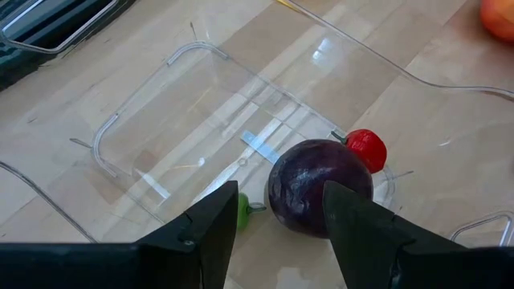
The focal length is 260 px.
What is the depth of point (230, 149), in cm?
21.6
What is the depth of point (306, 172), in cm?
15.9
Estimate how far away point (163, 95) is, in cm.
22.9
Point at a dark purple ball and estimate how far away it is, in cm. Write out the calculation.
Location: (309, 193)
Opposite edges: (278, 218), (354, 153)
Span in pixels = √((354 - 278)² + (218 - 153)²) = 100 px
Physical span ≈ 6.4 cm
Depth = focal length × physical span / span in pixels = 260 × 6.4 / 100 = 16.6 cm
